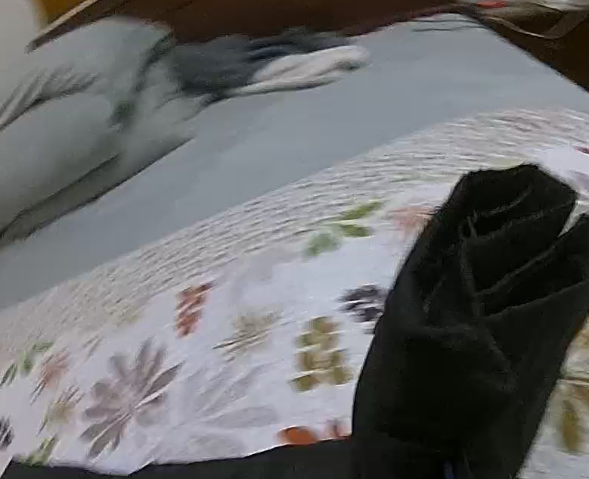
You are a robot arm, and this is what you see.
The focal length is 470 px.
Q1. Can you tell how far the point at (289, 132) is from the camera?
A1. 1.010 meters

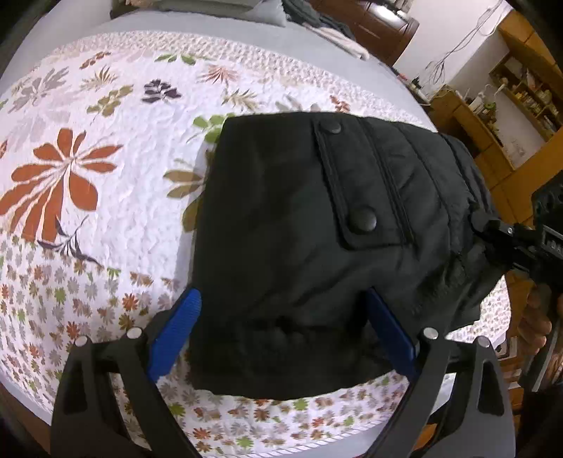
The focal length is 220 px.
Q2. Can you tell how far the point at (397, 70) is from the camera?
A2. 1.303 meters

